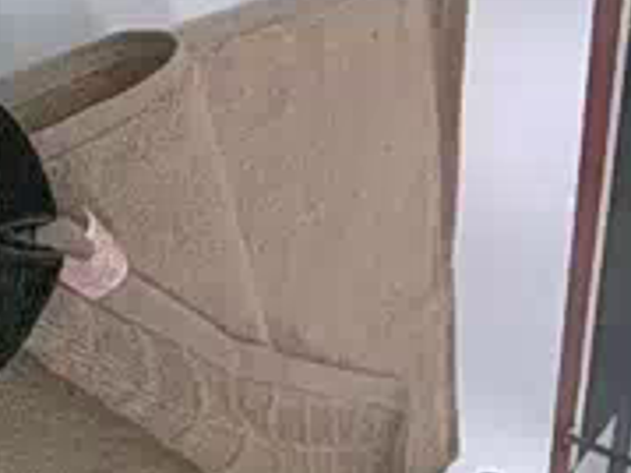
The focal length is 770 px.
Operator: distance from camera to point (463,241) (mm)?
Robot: 489
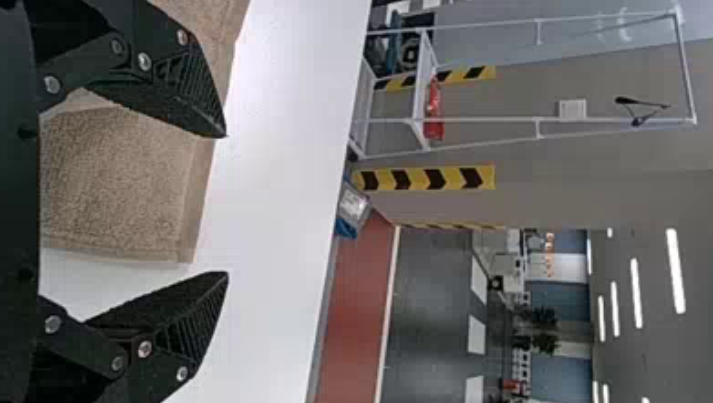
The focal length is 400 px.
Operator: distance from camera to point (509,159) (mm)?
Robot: 1919
